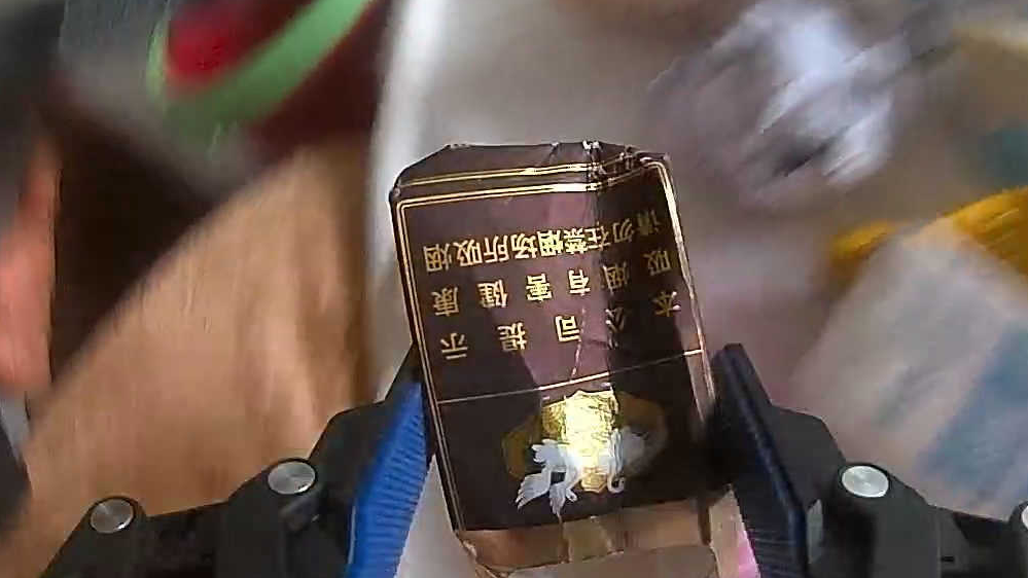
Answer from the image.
Input: the dark brown cigarette pack how wide
I need it in m. Leave out the unit.
Output: 0.046
